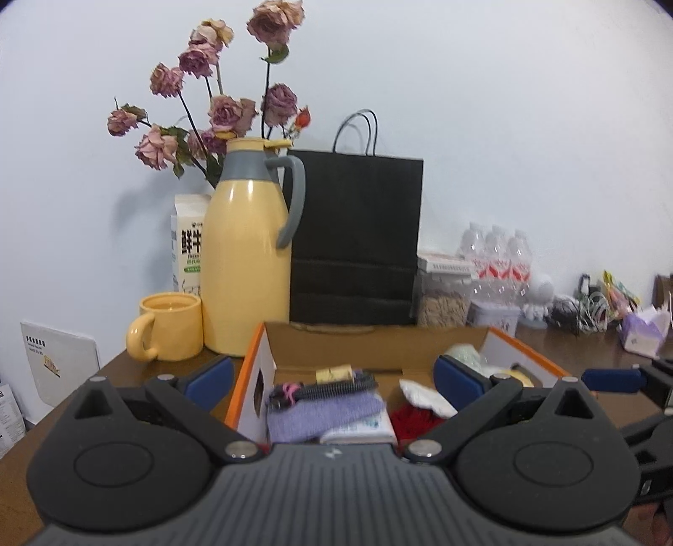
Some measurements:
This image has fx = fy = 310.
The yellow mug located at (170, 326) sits 38.4 cm from the camera.
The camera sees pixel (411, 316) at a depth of 61.1 cm.
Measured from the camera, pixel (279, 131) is 52.9 cm away.
